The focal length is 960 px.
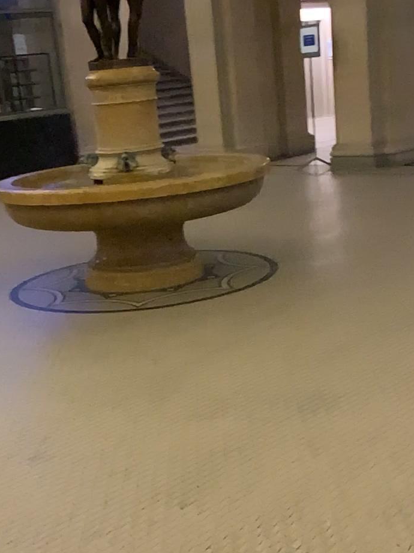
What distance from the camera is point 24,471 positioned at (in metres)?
3.70

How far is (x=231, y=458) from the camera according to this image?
3.65 metres

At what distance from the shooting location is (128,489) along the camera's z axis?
345cm

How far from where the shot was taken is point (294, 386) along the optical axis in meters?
4.40

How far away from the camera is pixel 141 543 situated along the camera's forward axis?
302cm

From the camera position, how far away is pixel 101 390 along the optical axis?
4562mm
